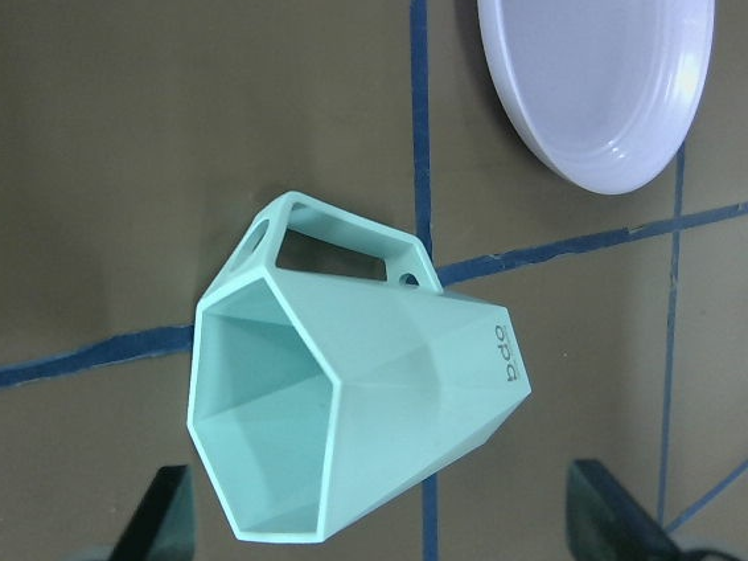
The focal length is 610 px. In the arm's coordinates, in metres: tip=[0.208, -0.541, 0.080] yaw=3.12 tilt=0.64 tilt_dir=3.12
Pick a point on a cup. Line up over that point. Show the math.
Cup: at (352, 400)
Where the gripper would land: (354, 464)
Gap right in the picture ~ 0.000 m
Gap up in the picture ~ 0.019 m
Picture right, in the arm's axes = (cos(yaw), sin(yaw)) = (cos(3.12), sin(3.12)) = (-1.000, 0.022)
Picture up, in the arm's axes = (-sin(yaw), cos(yaw)) = (-0.022, -1.000)
Move = gap right * picture right + gap up * picture up = 0.000 * (-1.000, 0.022) + 0.019 * (-0.022, -1.000) = (0.000, -0.019) m
New position = tip + move = (0.208, -0.541) + (0.000, -0.019) = (0.208, -0.560) m
Length of the move = sqrt(0.000**2 + (-0.019)**2) = 0.019 m
Already lined up (within 0.02 m)? 0.019 < 0.02, so yes
